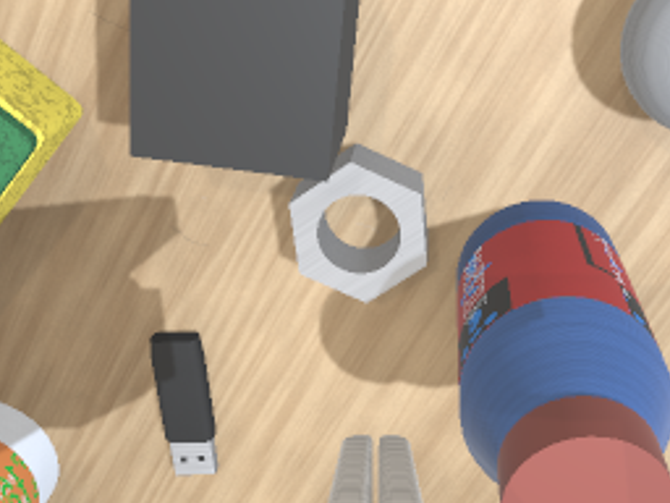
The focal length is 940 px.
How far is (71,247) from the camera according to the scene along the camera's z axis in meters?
0.259

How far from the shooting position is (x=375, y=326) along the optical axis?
25.8cm

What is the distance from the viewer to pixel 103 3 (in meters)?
0.234

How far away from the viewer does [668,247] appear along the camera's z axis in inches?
9.47

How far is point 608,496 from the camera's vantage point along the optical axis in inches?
6.09

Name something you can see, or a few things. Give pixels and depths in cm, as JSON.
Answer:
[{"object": "bottle", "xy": [564, 391], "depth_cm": 16.5}, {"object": "block", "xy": [242, 53], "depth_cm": 19.2}, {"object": "USB stick", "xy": [184, 399], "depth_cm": 26.5}, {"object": "nut", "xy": [346, 258], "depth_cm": 24.2}]
